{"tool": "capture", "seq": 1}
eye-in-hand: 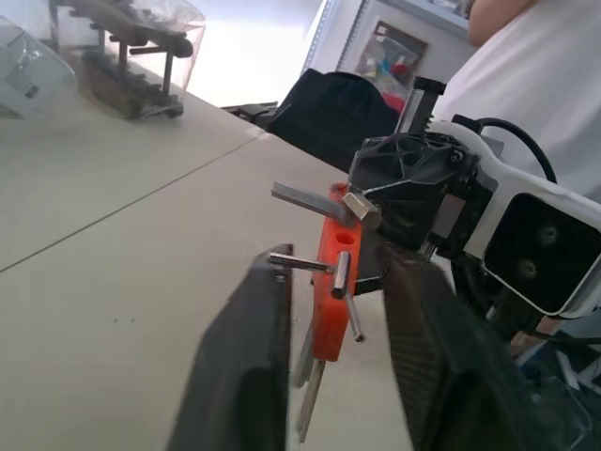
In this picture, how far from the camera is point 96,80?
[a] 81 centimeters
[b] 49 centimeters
b
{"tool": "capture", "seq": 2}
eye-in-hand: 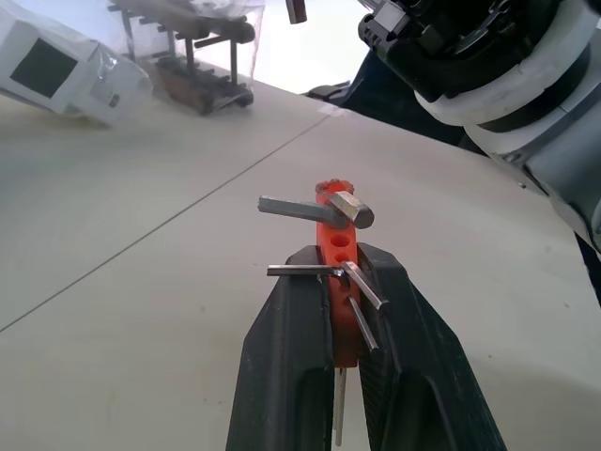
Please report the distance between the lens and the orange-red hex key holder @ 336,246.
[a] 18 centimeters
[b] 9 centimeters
b
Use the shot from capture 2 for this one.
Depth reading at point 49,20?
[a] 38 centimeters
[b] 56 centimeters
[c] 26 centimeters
a
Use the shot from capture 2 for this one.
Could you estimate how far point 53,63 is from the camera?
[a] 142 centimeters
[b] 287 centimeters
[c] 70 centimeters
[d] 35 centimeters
d
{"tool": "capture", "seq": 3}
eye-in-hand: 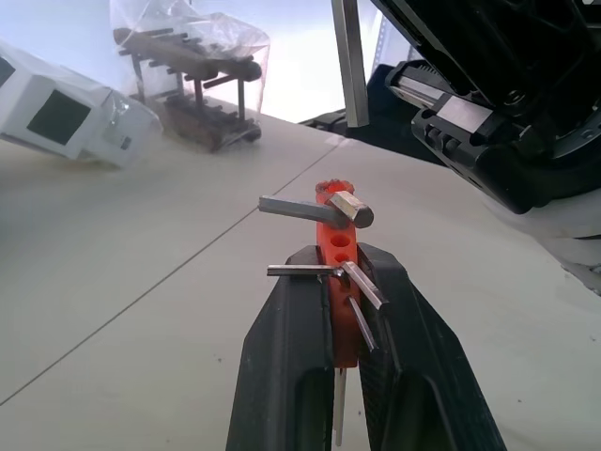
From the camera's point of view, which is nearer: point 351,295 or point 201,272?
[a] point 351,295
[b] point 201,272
a
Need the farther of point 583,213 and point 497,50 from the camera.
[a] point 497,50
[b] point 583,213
b
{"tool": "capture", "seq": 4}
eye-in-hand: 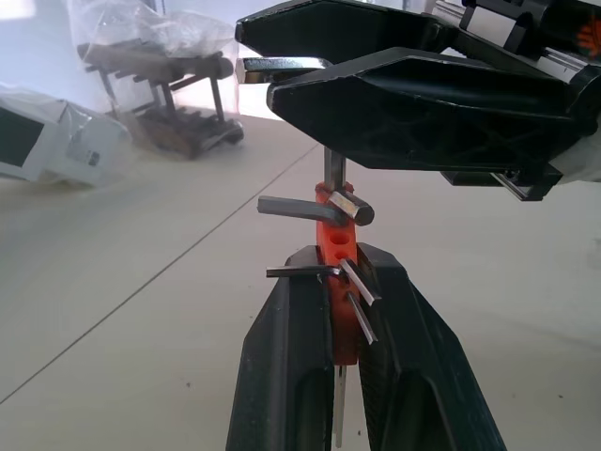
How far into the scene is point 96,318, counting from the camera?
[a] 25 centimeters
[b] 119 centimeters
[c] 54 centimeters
a
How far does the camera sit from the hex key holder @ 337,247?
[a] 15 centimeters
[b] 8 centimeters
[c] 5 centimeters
b
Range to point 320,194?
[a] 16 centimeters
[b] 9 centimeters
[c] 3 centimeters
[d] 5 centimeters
b
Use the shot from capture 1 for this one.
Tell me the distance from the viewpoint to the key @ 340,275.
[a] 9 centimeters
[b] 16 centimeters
a
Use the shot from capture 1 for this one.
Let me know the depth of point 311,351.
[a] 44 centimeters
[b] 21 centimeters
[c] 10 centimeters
c
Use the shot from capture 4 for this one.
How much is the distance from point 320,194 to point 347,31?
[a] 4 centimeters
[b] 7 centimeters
b
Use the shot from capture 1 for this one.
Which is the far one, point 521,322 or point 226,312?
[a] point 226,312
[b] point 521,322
b
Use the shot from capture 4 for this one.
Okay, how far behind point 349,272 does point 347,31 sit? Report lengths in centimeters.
4 centimeters
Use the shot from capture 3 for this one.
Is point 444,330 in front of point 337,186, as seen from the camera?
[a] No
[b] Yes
b
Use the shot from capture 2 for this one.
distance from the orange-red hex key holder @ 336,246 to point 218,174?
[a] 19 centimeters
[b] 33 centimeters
b
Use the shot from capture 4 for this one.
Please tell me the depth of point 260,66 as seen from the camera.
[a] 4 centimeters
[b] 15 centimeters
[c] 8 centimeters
c
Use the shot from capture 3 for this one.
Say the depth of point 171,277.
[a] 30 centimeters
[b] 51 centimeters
a
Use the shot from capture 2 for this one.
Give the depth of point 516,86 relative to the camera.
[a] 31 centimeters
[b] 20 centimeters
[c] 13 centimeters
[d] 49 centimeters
c
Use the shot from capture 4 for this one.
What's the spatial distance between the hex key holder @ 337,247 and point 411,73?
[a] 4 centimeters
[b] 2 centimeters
a
